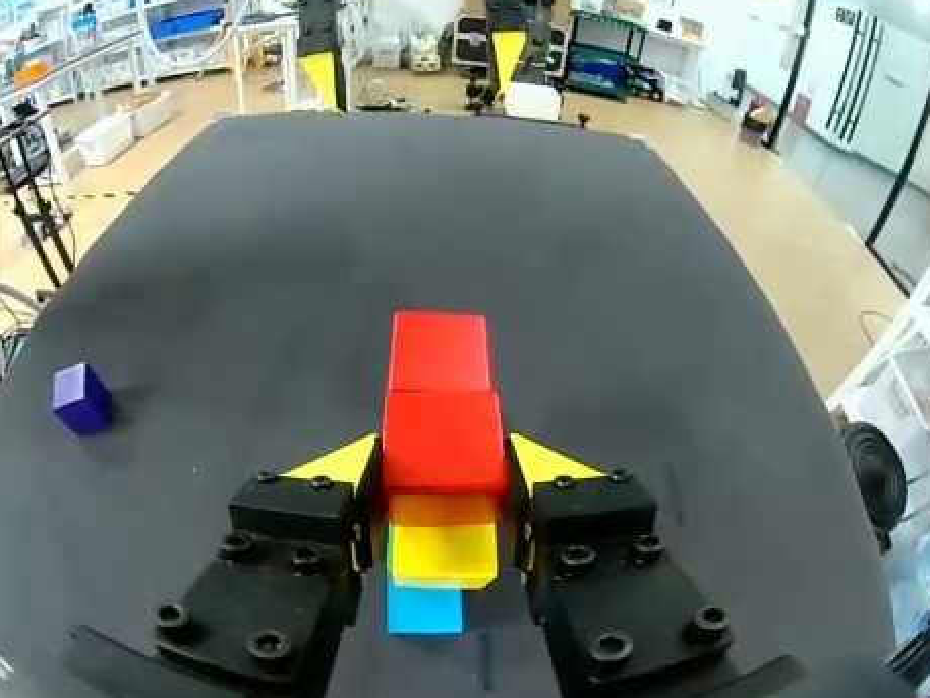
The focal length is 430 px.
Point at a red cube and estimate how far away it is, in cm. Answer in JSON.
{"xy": [442, 436], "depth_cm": 9.7}
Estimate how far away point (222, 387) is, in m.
0.234
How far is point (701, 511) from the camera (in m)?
0.196
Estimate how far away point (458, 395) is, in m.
0.106
